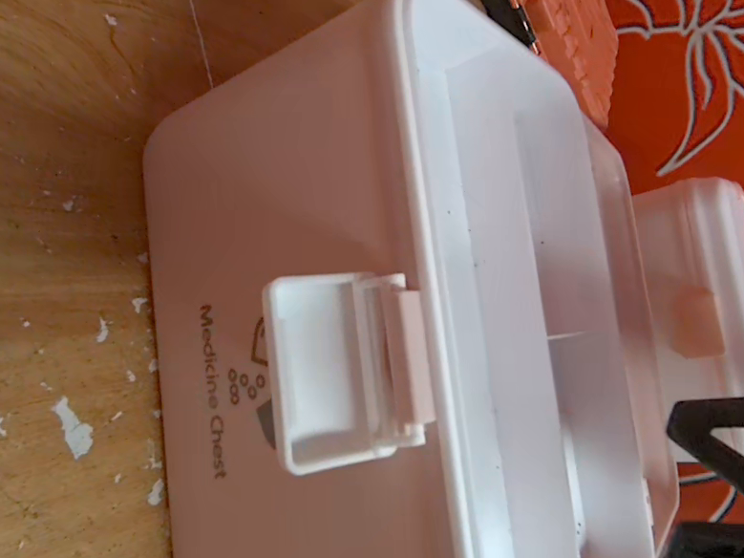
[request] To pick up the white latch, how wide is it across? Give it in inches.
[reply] 1.5 inches
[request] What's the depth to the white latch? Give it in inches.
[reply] 6.6 inches
